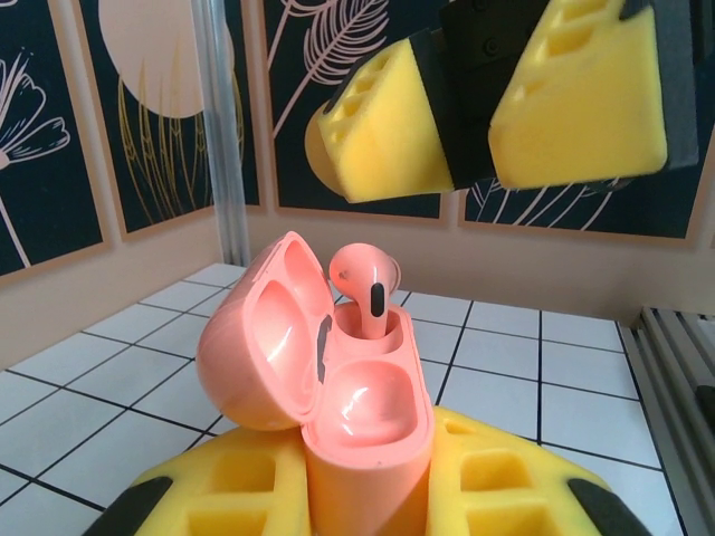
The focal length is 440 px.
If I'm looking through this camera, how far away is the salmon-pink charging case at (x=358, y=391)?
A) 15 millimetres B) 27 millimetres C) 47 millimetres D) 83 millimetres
D)
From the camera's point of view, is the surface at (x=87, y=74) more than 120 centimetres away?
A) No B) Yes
A)
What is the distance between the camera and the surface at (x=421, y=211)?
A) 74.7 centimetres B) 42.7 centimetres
A)
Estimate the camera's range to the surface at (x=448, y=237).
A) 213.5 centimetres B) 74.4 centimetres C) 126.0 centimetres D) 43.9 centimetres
B)
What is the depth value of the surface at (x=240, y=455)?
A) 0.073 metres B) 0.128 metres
A)
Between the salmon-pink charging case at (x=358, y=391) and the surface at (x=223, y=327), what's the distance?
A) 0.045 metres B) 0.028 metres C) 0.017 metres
B)
